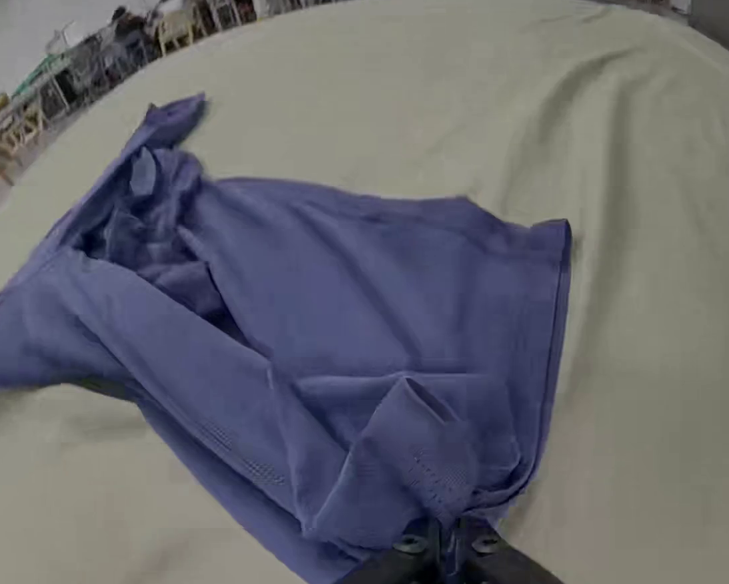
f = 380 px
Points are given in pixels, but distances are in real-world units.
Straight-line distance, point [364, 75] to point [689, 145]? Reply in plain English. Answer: 37.0 cm
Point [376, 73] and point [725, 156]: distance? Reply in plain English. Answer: About 39.9 cm apart.
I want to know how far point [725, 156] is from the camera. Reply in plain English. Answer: I'd estimate 23.2 cm.
